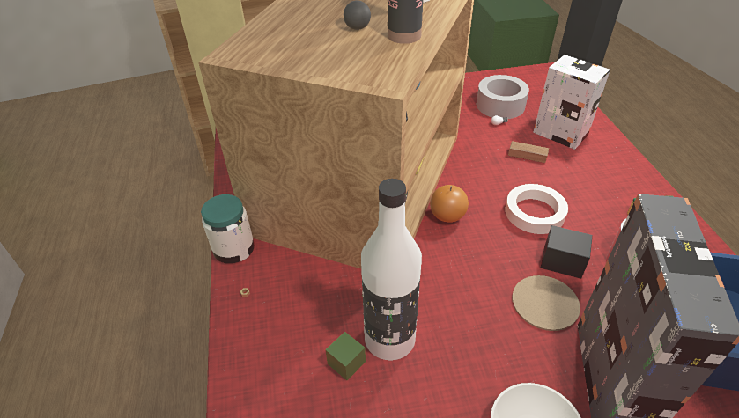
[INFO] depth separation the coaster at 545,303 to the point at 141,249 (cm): 120
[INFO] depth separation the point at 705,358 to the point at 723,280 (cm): 32
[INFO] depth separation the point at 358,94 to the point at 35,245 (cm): 140
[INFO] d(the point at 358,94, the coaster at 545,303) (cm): 44
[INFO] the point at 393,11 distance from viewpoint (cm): 70
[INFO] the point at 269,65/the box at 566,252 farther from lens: box at 566,252
